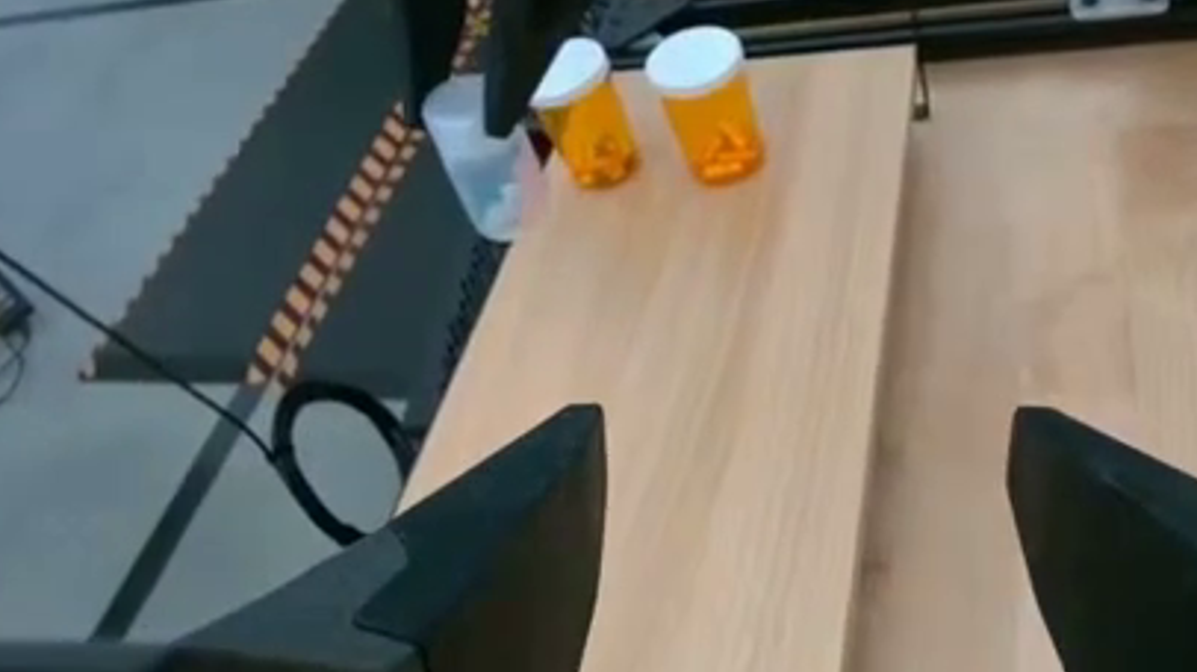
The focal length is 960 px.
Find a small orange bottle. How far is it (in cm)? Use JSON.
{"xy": [694, 66], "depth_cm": 43.5}
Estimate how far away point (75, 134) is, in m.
2.696
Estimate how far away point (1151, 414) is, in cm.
38.7
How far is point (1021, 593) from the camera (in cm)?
35.6
